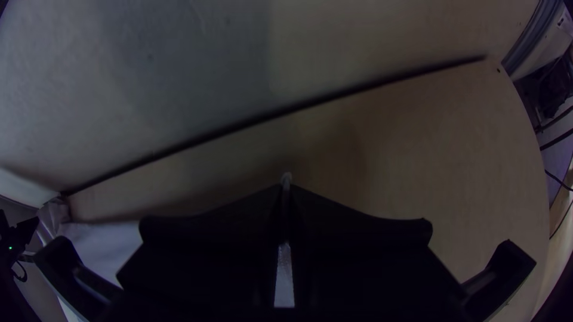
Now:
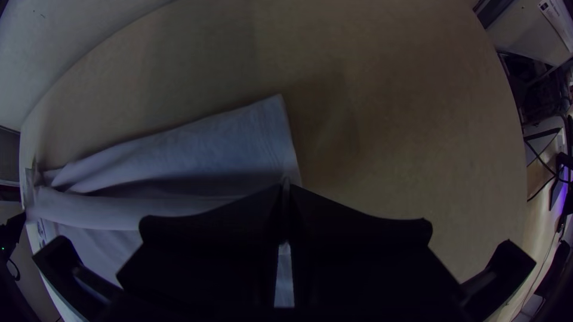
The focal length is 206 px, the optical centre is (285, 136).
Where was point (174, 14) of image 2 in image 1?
[174, 181]
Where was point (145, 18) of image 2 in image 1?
[141, 173]
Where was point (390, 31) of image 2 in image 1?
[442, 197]
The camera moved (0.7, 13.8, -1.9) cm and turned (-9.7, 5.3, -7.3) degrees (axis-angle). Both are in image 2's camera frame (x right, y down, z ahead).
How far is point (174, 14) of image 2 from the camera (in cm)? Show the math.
Match in image 1: (174, 181)
Lens distortion: too large to triangulate
Estimated depth ≈ 17.7 cm
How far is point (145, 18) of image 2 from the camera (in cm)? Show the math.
Match in image 1: (141, 173)
Lens distortion: too large to triangulate
Estimated depth ≈ 18.2 cm
